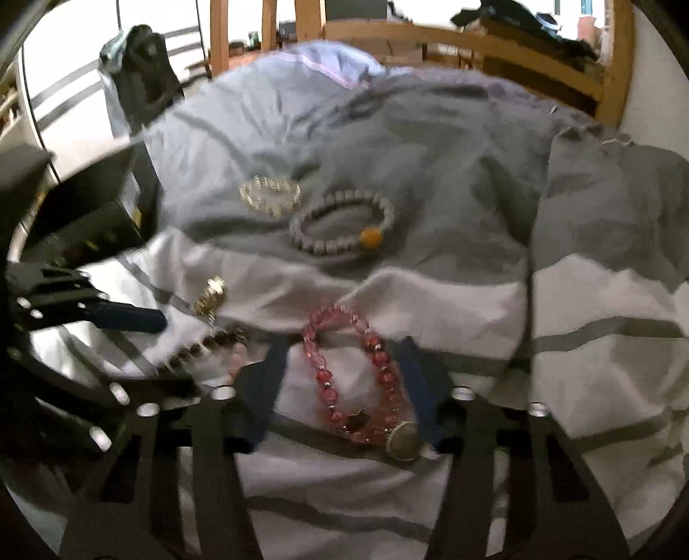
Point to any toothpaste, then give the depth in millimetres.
I'd need a view that shows the toothpaste, and this one doesn't.

Guess how far the round charm located at (402, 441) is from the lens.
Looks like 102 millimeters.

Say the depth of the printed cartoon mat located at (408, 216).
No printed cartoon mat in view, so I can't say.

